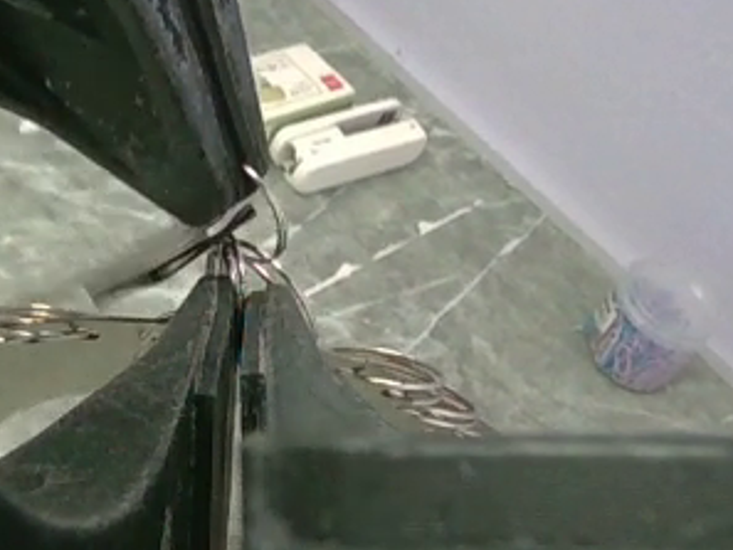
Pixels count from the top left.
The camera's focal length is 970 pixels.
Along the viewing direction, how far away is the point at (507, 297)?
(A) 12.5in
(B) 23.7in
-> B
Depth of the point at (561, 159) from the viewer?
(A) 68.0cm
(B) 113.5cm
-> A
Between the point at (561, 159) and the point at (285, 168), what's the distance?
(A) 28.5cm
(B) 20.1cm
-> B
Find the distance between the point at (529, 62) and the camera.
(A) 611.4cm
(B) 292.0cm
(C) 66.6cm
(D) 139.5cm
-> C
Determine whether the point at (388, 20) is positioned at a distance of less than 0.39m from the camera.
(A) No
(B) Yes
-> A
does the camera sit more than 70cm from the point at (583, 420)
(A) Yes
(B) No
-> B
